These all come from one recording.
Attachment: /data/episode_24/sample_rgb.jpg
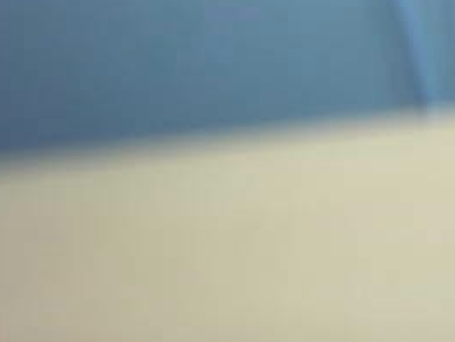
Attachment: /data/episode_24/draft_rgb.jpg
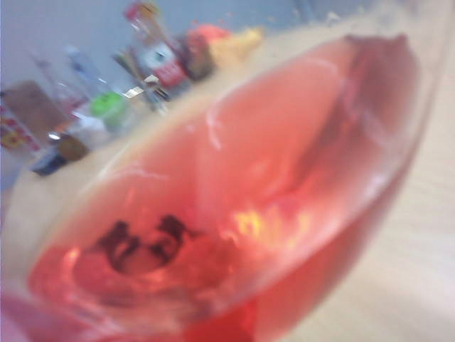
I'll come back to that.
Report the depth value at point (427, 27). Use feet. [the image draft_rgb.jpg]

around 1.5 feet

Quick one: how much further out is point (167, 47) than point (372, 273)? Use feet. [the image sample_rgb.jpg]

around 5.5 feet

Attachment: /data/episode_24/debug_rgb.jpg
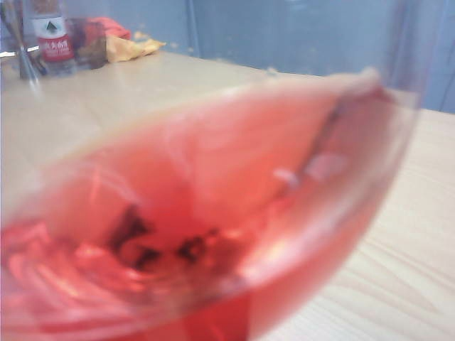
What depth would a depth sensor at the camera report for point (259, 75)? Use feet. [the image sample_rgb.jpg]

around 7.1 feet

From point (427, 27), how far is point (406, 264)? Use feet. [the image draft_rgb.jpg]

around 1.3 feet

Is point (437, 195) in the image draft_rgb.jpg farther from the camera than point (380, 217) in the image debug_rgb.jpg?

nope

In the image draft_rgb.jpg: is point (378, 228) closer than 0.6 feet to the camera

nope

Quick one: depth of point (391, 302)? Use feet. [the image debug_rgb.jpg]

around 0.7 feet

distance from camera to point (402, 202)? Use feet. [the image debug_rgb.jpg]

around 1.0 feet

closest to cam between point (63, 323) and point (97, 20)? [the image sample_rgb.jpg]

point (63, 323)

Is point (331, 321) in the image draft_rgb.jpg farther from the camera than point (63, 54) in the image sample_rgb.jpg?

nope

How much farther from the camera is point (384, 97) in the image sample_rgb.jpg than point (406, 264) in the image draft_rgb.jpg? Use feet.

6.0 feet

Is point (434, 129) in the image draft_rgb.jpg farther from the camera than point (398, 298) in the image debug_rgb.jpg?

yep

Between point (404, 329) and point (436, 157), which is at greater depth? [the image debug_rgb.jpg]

point (436, 157)

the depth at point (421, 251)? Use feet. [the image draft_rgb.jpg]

around 0.7 feet

